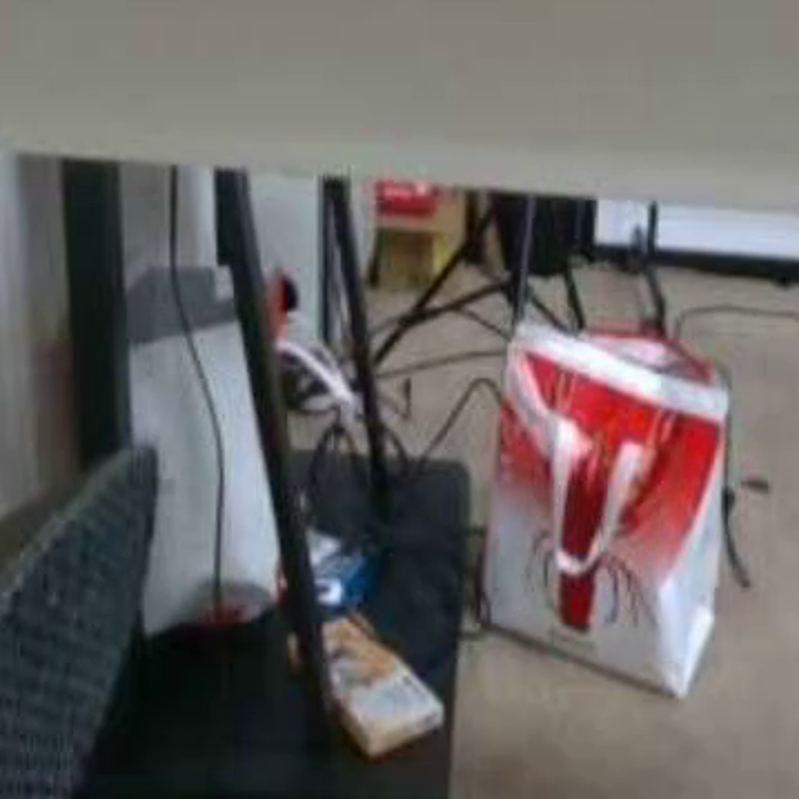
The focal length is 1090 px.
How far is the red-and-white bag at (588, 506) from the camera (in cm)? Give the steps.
Physical size ≈ 29.3 cm
Edge pixels: (493, 496), (721, 521)
Size in the image = √((721 − 493)² + (521 − 496)²) = 229 px
Distance = focal length × physical size ÷ size in the image = 1090 × 29.3 ÷ 229 = 139.5 cm
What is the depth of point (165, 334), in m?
1.107
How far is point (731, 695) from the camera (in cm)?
140.2
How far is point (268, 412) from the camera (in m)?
1.022
